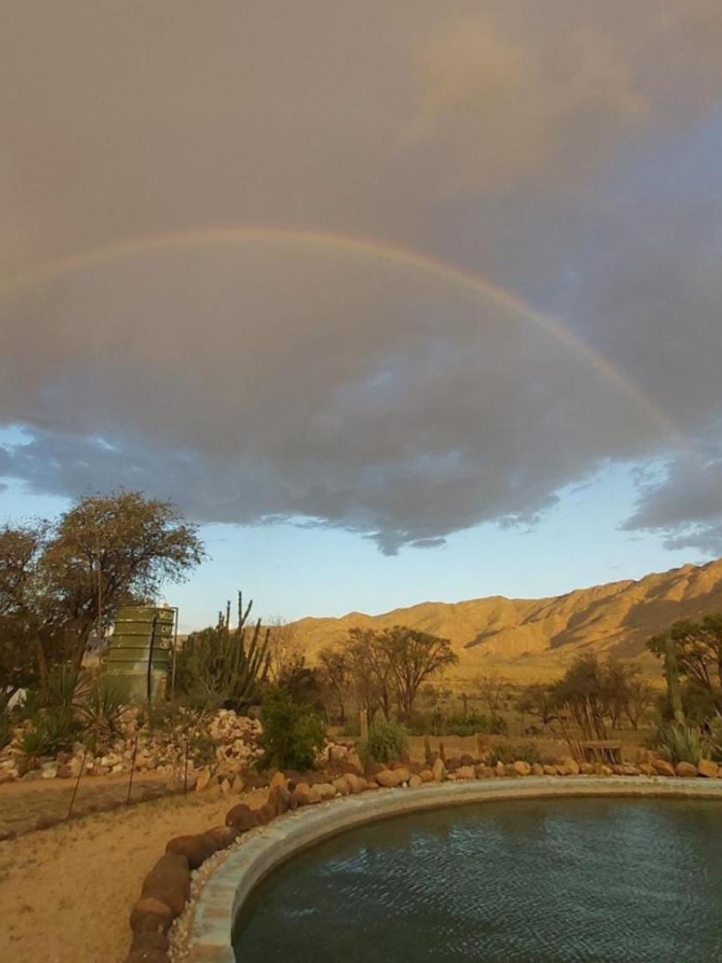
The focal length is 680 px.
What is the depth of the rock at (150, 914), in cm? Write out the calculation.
Edge pixels: (129, 916), (176, 916)
Real size ~ 38.5 cm
Size in the image = 176 - 129 = 47 px
Distance = focal length * real size / size in the image = 680 * 38.5 / 47 = 557.0 cm
